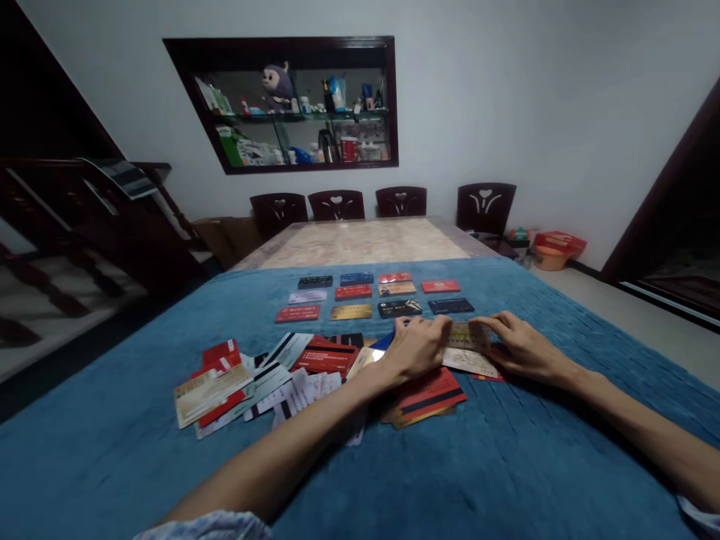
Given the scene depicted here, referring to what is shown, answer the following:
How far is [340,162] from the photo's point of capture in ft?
5.979

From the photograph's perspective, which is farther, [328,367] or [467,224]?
[467,224]

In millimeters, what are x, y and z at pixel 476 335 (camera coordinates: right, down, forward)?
(185, 138, 355)

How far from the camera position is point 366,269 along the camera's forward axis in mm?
727

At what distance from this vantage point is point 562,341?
36.3 cm

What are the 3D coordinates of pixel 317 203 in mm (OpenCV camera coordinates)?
(-331, -705, 1922)

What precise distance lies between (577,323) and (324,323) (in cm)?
48.5

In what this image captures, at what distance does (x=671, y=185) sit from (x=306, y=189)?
227.3cm

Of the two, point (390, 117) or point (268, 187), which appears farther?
point (268, 187)

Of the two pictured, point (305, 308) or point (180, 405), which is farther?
point (305, 308)

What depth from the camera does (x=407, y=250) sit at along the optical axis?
0.869 meters

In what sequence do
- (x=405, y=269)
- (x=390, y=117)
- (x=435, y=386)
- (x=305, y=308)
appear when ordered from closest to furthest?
(x=435, y=386), (x=305, y=308), (x=405, y=269), (x=390, y=117)

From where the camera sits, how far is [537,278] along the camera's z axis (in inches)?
22.69

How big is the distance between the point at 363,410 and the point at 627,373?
0.380 metres

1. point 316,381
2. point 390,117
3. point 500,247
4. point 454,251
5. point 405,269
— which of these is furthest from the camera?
point 500,247

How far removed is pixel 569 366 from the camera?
0.265m

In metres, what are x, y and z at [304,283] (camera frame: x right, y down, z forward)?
(-0.147, 0.047, 0.657)

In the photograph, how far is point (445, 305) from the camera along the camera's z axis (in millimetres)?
492

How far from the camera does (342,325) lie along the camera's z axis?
0.472m

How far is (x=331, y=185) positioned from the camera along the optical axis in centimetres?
188.0

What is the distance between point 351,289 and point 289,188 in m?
1.694

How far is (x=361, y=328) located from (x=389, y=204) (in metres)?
1.684

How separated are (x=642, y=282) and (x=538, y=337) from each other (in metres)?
2.384
